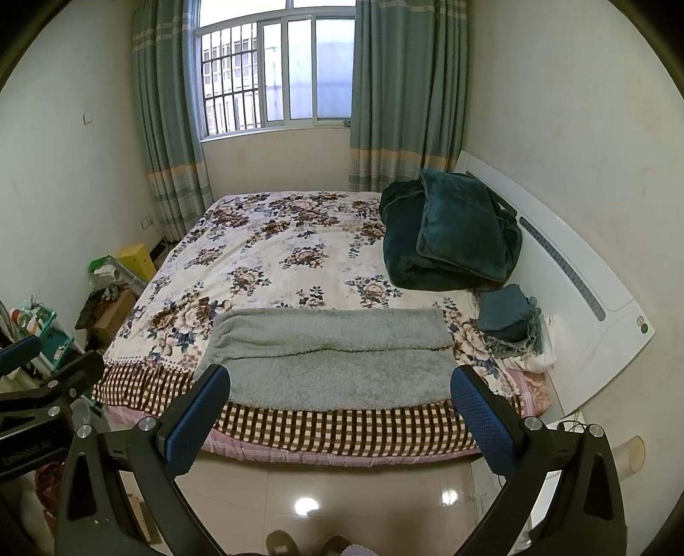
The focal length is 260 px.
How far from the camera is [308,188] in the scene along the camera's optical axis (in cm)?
211.2

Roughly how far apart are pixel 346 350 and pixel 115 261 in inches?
67.30

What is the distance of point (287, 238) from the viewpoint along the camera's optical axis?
140.3cm

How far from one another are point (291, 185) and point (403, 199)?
1195 mm

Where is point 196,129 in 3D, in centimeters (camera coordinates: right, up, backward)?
(-118.3, 131.9, -162.3)

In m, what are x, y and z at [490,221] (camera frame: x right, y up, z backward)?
(0.677, 0.310, -1.017)

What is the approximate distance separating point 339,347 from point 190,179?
2009 mm

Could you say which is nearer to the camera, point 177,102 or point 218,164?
point 177,102

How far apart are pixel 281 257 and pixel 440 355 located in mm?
866

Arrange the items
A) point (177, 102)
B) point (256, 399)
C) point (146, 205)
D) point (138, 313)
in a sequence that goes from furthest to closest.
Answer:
1. point (146, 205)
2. point (177, 102)
3. point (138, 313)
4. point (256, 399)

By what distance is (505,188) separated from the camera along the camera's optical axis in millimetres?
1196

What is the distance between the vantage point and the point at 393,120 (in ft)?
5.359

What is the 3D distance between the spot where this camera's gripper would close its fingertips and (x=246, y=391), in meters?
0.712

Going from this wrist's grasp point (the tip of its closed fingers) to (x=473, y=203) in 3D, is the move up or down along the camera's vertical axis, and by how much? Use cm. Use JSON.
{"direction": "up", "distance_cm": 43.5}

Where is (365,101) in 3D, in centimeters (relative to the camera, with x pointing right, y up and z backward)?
(18.2, 136.2, -154.1)

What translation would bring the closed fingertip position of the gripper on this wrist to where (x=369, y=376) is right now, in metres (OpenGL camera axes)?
(0.090, -0.236, -0.666)

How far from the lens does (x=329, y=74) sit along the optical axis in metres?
1.588

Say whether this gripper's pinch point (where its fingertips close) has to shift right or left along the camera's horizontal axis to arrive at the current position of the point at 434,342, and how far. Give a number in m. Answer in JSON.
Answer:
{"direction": "right", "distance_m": 0.338}

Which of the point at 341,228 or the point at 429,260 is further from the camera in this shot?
the point at 341,228

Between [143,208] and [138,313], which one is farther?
[143,208]

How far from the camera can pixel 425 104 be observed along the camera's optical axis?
1509 millimetres

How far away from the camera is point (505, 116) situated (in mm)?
1069

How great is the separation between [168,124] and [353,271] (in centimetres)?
200.9

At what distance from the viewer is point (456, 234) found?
97.8 centimetres

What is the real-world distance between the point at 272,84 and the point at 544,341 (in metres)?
2.506

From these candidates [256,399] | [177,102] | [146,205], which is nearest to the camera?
[256,399]

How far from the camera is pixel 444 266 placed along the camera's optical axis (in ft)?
3.369
